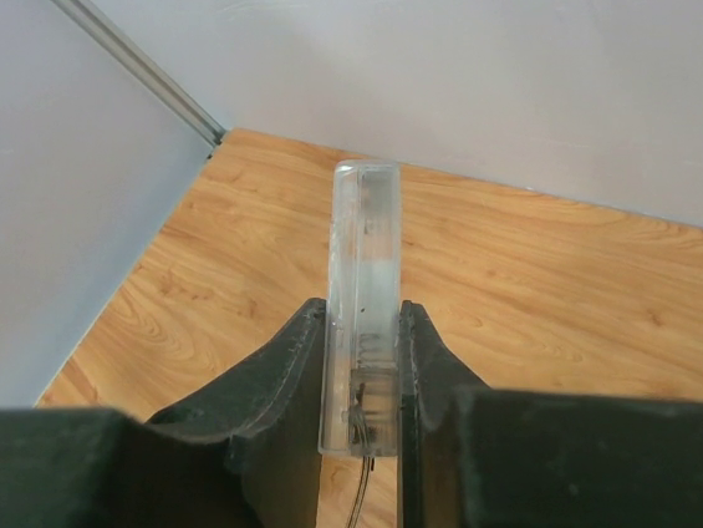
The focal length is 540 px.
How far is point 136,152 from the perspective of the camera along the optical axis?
0.879m

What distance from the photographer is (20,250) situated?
2.646ft

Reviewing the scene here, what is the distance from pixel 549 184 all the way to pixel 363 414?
1.441 ft

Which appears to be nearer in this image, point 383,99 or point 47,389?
point 383,99

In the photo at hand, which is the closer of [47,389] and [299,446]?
[299,446]

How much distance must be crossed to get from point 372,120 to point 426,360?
0.524 metres

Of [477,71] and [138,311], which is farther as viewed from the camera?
[138,311]

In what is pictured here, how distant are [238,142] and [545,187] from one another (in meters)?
0.529

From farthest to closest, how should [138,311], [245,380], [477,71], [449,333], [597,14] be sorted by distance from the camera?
[138,311] → [449,333] → [477,71] → [597,14] → [245,380]

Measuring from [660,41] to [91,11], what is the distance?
2.447ft

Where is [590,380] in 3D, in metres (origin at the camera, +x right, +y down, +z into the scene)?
(0.193, 0.094, 0.421)

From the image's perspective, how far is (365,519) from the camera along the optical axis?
0.466 metres

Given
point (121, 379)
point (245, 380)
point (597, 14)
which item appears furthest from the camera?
point (121, 379)

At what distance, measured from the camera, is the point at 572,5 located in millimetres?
314

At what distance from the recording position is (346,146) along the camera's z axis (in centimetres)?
70.4

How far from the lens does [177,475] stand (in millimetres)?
49

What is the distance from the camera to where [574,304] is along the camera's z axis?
457 millimetres

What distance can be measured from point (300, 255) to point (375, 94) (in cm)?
22.4

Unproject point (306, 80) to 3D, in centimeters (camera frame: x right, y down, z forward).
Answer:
(-5.0, -20.7, 60.0)

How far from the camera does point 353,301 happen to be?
0.444 ft

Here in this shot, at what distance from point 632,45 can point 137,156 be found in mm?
772

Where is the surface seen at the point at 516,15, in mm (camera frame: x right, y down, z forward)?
(110, -165, 345)

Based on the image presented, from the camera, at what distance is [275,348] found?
108 mm
